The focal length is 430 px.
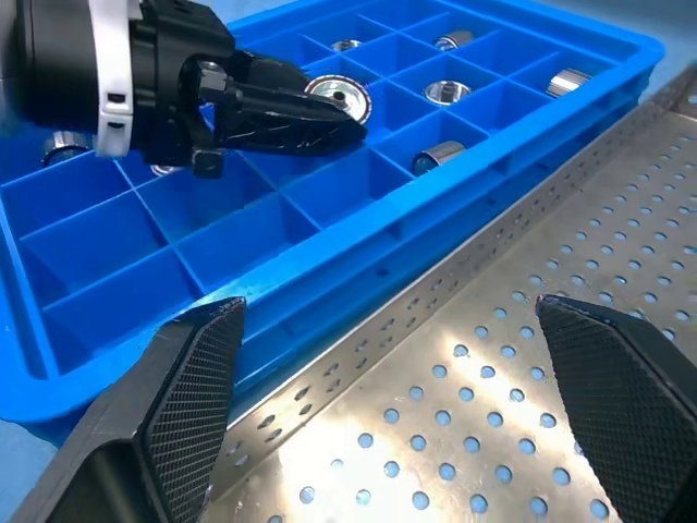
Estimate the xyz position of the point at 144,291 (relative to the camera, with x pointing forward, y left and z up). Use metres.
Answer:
(0.192, 0.089, -0.012)

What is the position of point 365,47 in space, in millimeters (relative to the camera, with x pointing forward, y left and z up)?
(323, -17, 163)

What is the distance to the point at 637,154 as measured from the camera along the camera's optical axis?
11.44 inches

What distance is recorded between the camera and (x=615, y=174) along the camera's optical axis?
279mm

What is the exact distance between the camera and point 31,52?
0.139 meters

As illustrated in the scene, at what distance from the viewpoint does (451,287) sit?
0.701ft

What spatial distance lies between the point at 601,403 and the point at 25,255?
216 mm

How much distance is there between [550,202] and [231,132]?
180 mm

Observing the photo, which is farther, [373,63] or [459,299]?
[373,63]

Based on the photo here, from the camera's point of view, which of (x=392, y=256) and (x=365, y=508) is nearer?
(x=365, y=508)

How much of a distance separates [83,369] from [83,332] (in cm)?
6.2

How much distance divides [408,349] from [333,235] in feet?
0.238

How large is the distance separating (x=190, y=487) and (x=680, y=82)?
37.9 cm

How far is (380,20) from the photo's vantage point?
376mm

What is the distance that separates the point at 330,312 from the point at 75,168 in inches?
6.38

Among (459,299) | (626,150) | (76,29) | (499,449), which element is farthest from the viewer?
(626,150)

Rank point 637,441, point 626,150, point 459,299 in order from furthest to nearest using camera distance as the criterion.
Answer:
point 626,150, point 459,299, point 637,441

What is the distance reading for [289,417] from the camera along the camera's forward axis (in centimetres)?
17.4

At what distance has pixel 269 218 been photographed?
217mm

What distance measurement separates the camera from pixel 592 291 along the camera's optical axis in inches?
8.83

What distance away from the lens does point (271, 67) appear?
0.717ft

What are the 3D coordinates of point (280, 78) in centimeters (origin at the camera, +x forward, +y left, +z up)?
(22.0, 3.2, 9.5)
